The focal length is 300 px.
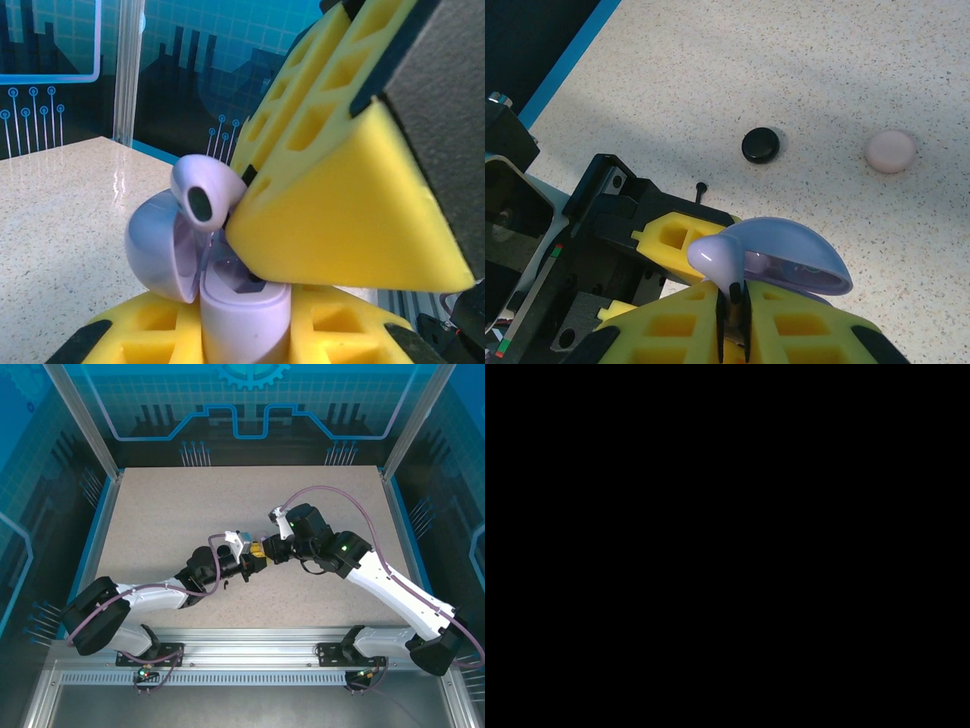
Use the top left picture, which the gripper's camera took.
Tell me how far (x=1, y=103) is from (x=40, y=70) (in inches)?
3.76

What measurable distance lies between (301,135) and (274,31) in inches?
24.28

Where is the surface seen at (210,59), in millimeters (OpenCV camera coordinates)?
(-73, -276, 665)

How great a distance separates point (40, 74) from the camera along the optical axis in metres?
0.565

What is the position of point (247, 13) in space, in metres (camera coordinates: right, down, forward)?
(0.010, -0.346, 0.603)

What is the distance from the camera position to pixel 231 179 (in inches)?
2.47

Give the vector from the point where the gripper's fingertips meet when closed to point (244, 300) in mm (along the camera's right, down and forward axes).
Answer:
(-1, -10, -33)

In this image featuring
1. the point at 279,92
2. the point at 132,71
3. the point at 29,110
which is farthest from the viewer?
the point at 132,71

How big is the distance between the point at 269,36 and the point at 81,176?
46.6 centimetres

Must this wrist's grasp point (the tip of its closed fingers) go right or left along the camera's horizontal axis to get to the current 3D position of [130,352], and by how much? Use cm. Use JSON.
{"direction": "left", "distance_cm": 2.3}

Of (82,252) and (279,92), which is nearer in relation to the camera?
(279,92)

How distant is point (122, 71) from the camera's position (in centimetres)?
72.6

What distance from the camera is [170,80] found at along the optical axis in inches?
28.31

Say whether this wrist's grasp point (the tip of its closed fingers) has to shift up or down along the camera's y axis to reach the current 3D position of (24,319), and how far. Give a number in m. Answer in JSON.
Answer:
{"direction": "down", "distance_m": 0.106}

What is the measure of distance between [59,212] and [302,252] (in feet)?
1.657

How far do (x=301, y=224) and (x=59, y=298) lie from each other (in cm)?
37.3

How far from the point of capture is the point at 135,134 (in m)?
0.816

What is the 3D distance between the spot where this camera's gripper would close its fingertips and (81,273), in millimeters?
350

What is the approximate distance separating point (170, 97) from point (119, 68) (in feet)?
0.477

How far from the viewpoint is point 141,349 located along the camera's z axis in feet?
0.190

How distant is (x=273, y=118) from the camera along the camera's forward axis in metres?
0.073

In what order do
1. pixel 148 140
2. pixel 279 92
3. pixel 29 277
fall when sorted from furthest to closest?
1. pixel 148 140
2. pixel 29 277
3. pixel 279 92

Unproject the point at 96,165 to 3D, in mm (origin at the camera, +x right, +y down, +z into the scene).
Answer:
(-308, -34, 620)

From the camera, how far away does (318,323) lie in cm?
6.8

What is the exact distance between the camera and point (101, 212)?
48.3 centimetres

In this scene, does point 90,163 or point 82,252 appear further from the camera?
point 90,163

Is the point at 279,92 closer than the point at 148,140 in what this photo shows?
Yes
